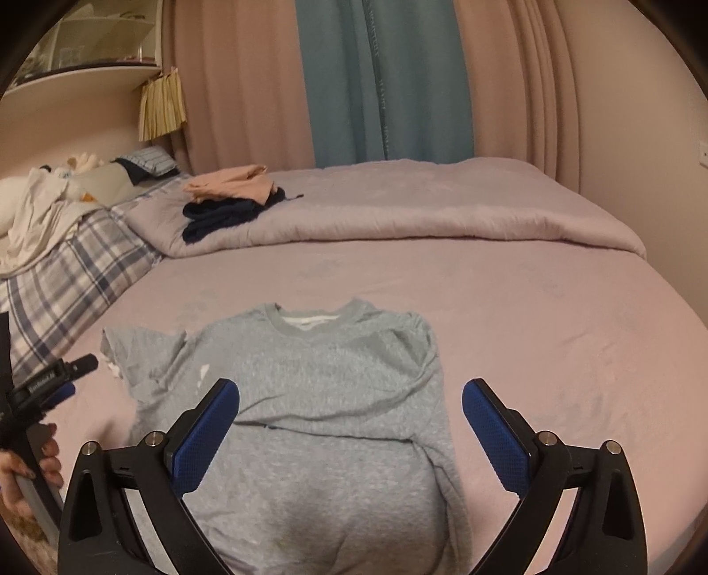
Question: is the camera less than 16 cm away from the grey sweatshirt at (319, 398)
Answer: No

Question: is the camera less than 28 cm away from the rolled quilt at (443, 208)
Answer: No

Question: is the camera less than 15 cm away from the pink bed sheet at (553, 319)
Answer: No

